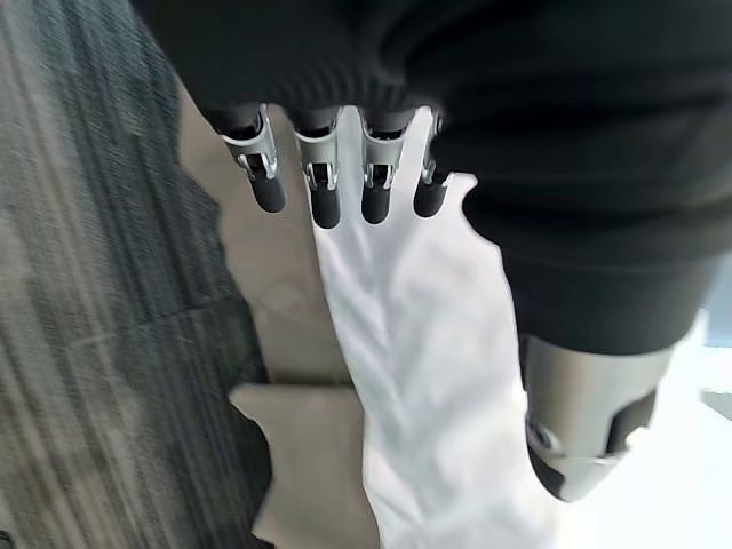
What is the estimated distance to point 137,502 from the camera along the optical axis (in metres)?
0.57

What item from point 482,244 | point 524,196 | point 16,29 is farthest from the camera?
point 16,29

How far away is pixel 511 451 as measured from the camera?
0.926ft

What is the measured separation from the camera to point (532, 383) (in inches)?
2.91

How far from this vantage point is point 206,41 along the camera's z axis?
0.06 metres

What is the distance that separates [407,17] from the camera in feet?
0.16

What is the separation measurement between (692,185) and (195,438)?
2.420 ft

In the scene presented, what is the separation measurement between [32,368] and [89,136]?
1.134ft

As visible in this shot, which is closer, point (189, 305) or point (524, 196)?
point (524, 196)

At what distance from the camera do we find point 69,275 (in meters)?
0.52

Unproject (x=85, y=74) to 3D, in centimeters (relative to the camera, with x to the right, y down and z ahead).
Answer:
(-43.5, -33.2, 53.6)

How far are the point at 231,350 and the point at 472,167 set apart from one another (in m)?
0.69

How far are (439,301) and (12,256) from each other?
57.3 centimetres

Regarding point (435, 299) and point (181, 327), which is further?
point (181, 327)

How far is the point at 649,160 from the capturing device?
0.145ft

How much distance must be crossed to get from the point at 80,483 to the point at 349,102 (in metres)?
0.70

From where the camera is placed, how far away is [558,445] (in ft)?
0.24

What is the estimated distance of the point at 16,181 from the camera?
0.48 metres

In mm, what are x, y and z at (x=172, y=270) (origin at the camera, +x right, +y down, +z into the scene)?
(-343, -42, 611)

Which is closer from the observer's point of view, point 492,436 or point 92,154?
point 492,436

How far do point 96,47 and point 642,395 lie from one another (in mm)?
787

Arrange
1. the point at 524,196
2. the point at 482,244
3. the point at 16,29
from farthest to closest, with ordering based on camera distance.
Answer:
the point at 16,29
the point at 482,244
the point at 524,196

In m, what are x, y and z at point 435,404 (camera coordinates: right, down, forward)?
(0.049, 0.088, 0.288)
